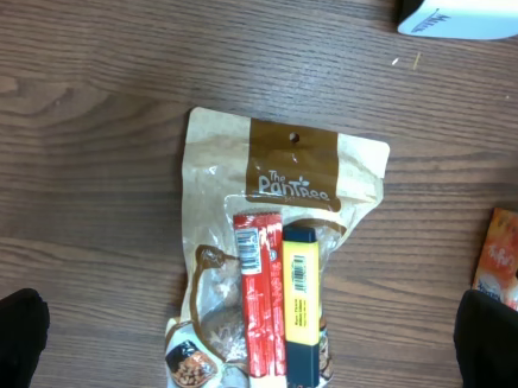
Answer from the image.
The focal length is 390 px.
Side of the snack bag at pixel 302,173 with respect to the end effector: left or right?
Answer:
Relative to the gripper, the snack bag at pixel 302,173 is on the right.
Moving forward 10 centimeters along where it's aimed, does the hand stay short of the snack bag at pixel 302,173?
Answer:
yes
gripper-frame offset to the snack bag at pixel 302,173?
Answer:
Measured from the fingertips in the gripper's frame, the snack bag at pixel 302,173 lies 4.3 centimeters to the right, 4.9 centimeters down and 17.8 centimeters forward.
